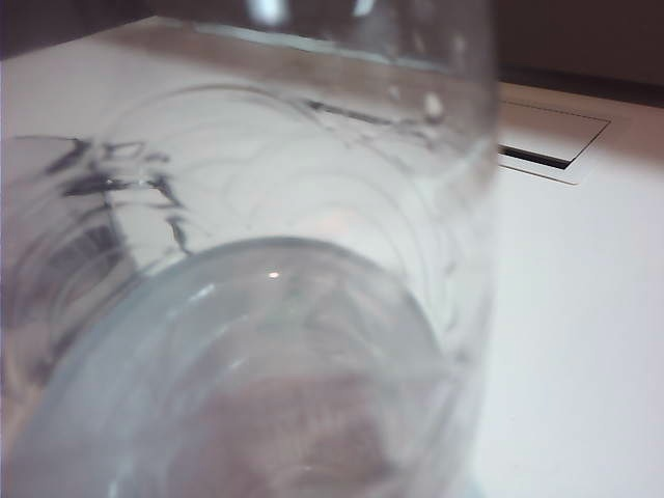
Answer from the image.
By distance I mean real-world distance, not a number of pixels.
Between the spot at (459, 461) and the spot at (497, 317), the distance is 7.7 cm.
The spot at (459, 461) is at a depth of 18.1 cm.
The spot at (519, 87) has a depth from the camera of 44.9 cm.
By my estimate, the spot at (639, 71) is 37.3 cm from the camera.
